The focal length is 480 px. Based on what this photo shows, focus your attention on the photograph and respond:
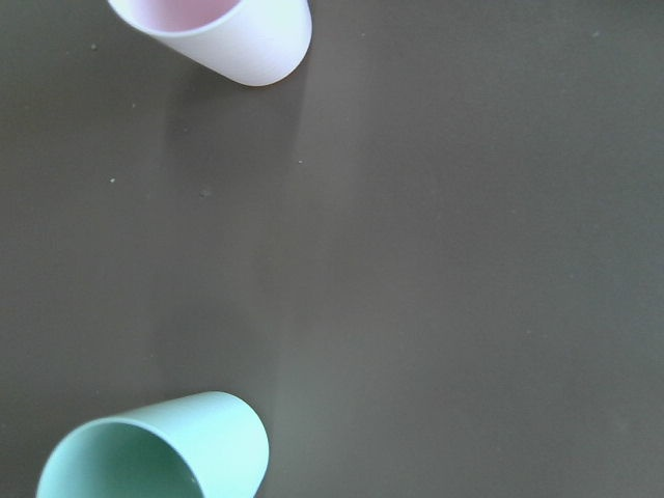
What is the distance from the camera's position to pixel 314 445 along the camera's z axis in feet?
0.801

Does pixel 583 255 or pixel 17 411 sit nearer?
pixel 583 255

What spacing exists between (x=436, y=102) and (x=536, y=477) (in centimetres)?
18.3

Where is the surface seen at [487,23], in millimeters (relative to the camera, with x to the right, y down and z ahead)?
(74, -109, 232)

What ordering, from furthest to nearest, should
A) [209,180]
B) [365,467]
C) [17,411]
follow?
[17,411]
[209,180]
[365,467]

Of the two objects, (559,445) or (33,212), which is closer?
(559,445)

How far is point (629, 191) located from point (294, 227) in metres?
0.158

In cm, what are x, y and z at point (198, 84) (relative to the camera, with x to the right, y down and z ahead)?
(-7.5, -9.0, 26.6)

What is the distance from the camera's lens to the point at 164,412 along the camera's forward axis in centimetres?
20.4

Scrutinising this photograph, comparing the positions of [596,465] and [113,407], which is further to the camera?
[113,407]

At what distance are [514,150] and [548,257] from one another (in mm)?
53

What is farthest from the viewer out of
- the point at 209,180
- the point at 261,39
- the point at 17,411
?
the point at 17,411

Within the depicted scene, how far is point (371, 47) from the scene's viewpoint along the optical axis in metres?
0.245

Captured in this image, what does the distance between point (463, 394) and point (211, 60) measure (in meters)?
0.193

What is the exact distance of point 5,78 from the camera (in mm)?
297

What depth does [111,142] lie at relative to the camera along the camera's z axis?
0.910ft

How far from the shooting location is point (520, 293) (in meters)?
0.224

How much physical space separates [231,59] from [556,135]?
0.502ft

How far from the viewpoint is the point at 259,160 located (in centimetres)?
25.6

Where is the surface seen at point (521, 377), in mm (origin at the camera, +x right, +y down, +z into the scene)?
(87, 60, 223)

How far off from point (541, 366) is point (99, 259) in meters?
0.242

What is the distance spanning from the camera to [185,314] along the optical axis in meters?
0.263

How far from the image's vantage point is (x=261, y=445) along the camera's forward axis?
0.242 metres
